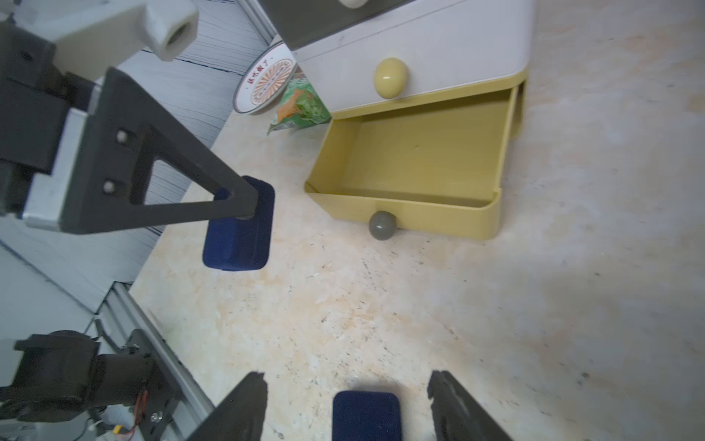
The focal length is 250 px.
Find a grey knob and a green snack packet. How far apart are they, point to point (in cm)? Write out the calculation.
Grey knob: pixel (383, 221), depth ≈ 24.1 cm
Green snack packet: pixel (302, 111), depth ≈ 39.6 cm
Gap in the image plane ≈ 20.4 cm
Depth gap = 39.6 - 24.1 = 15.5 cm
Total distance = sqrt(gap in the image plane^2 + depth gap^2) = sqrt(20.4^2 + 15.5^2) = 25.6 cm
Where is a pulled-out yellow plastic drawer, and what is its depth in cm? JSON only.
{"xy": [415, 162], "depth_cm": 29.4}
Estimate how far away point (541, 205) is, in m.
0.217
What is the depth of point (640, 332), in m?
0.163
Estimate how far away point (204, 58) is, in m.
0.616
